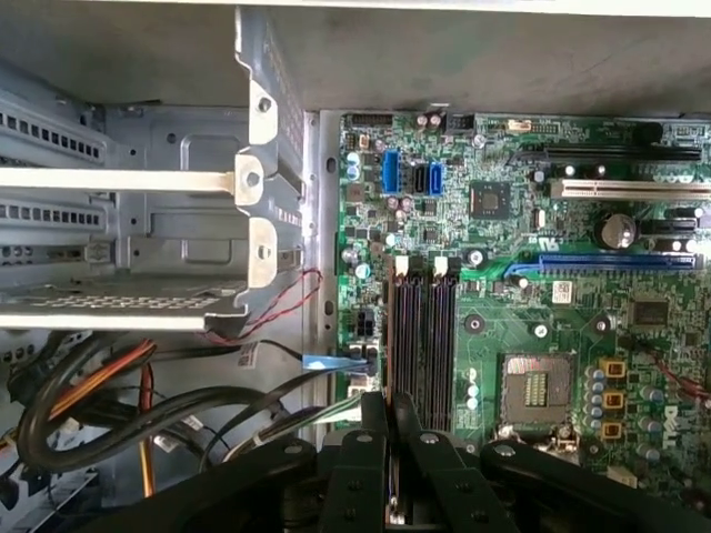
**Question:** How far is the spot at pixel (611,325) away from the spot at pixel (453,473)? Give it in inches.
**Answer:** Roughly 8.3 inches in a straight line.

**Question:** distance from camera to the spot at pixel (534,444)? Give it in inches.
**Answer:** I'd estimate 10.2 inches.

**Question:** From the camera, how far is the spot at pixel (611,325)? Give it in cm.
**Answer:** The depth is 25.8 centimeters.

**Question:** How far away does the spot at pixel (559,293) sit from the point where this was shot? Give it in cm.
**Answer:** Its depth is about 25.5 centimeters.

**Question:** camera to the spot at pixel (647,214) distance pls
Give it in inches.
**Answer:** About 10.0 inches.

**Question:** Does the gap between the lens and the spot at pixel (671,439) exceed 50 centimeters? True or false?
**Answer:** False.

